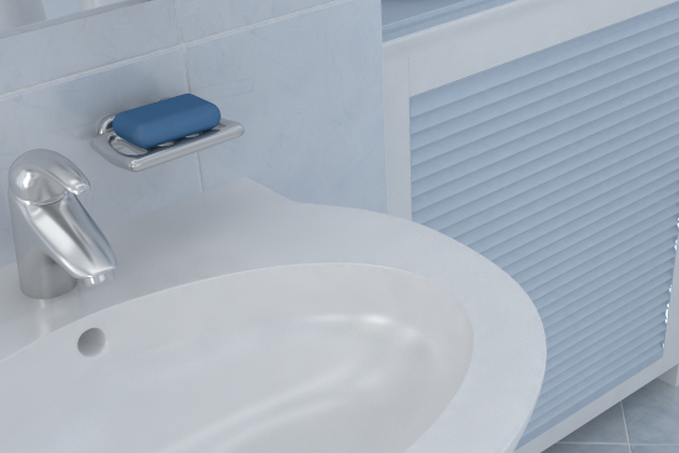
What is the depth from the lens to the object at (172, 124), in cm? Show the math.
Opposite edges: (117, 135), (217, 106)
Actual size across the view ≈ 9.6 cm
Size in the image = √((217 − 117)² + (135 − 106)²) = 104 px
Focal length ≈ 1110 px
Distance from the camera = focal length × actual size / size in the image = 1110 × 9.6 / 104 = 102.5 cm
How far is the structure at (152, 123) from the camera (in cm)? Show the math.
Opposite edges: (93, 149), (218, 110)
Actual size across the view ≈ 12.2 cm
Size in the image = √((218 − 93)² + (149 − 110)²) = 131 px
Distance from the camera = focal length × actual size / size in the image = 1110 × 12.2 / 131 = 103.4 cm
